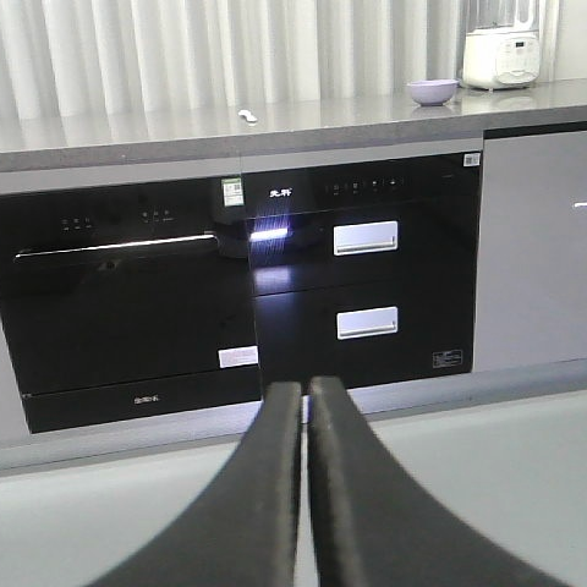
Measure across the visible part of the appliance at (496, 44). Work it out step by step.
Real span ≈ 21.8 cm
Edges: (465, 44), (539, 44)
Span in pixels = 539 − 465 = 74 px
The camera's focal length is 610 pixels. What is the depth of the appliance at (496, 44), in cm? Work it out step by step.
Depth = focal length × real span / span in pixels = 610 × 21.8 / 74 = 179.7 cm
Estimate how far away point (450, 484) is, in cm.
145.6
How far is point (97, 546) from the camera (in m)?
1.34
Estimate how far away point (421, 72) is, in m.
2.01
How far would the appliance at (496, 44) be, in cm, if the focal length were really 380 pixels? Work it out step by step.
Depth = focal length × real span / span in pixels = 380 × 21.8 / 74 = 111.9 cm
